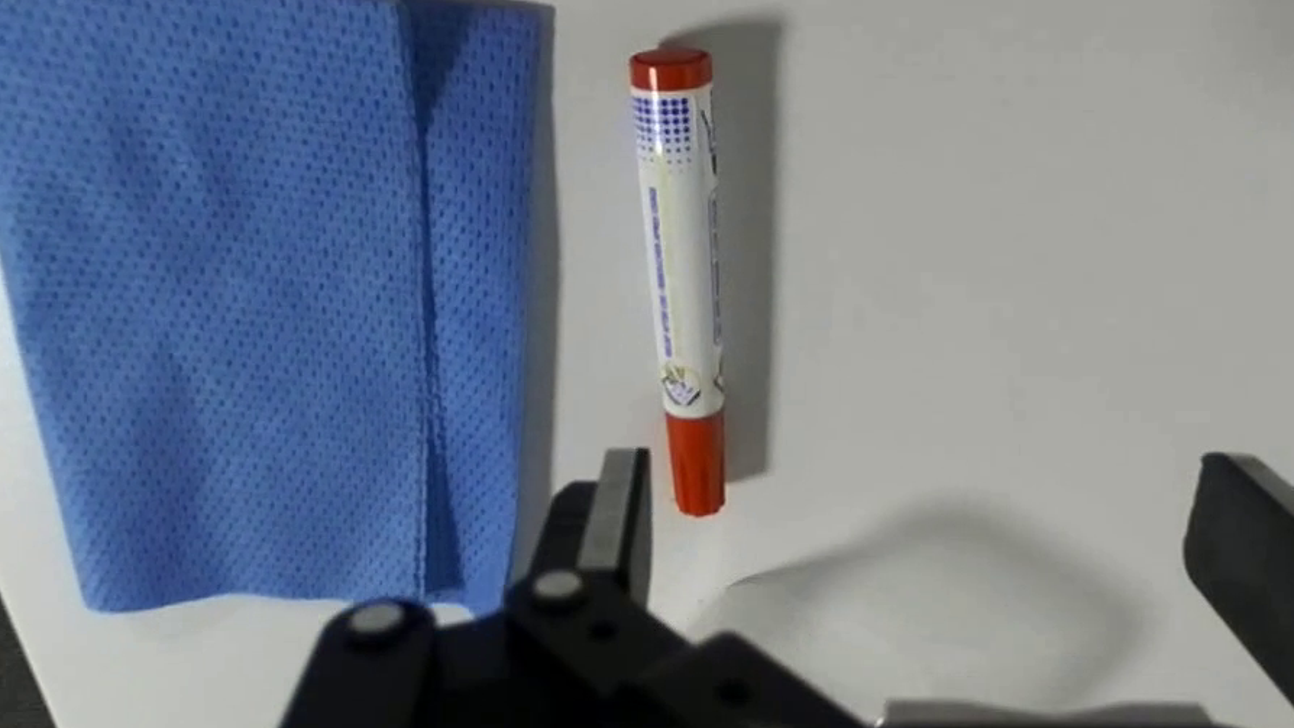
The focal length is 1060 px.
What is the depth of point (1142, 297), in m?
0.299
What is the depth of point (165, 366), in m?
0.288
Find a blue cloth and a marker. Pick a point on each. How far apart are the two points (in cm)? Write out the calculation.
Blue cloth: at (249, 138), depth ≈ 25.5 cm
Marker: at (673, 128), depth ≈ 25.4 cm
Gap across the image ≈ 10.2 cm
Depth gap = 25.5 − 25.4 = 0.1 cm
Total distance = √(gap across the image² + depth gap²) = √(10.2² + 0.1²) = 10.2 cm
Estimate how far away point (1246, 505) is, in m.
0.144
